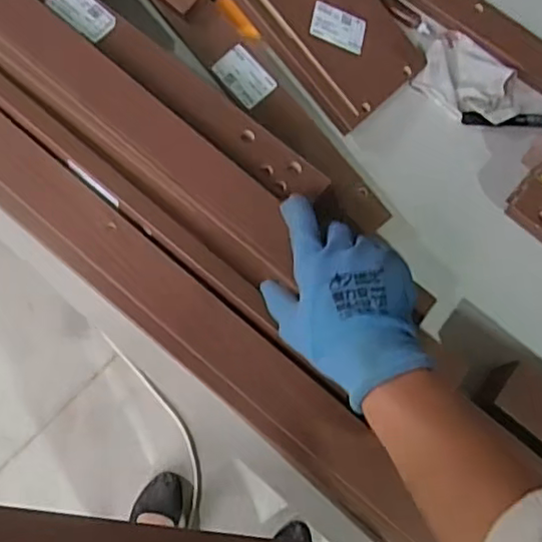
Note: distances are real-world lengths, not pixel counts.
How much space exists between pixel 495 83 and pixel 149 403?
955 mm

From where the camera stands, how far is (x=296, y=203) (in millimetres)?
503

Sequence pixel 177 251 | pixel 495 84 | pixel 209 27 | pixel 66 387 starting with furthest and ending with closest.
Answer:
pixel 66 387 → pixel 495 84 → pixel 209 27 → pixel 177 251

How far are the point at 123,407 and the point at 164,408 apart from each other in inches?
4.06

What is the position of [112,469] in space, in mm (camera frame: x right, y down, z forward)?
(-339, 424, 1324)

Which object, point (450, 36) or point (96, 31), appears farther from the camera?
point (450, 36)

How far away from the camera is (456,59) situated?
2.353 ft

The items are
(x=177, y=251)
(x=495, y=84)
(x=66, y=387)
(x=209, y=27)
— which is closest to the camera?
(x=177, y=251)

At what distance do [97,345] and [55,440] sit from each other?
219 mm

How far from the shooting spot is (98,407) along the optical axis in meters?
1.35

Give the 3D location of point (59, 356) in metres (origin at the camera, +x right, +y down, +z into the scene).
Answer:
(-0.464, 0.187, 1.342)

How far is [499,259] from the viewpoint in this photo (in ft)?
2.23

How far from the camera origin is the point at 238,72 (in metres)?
0.64

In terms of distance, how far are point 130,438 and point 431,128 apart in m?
0.95

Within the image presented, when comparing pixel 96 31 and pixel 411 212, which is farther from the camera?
pixel 411 212

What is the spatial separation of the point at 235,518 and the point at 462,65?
1.02 m

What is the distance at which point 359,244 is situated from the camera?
1.595 ft

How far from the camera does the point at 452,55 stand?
28.26 inches

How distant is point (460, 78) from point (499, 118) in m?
0.07

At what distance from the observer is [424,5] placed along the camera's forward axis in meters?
0.73

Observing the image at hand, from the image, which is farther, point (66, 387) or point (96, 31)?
point (66, 387)

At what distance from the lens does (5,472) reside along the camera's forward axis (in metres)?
1.29

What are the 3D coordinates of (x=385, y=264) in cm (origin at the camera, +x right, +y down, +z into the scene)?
(8.5, -0.5, 47.2)
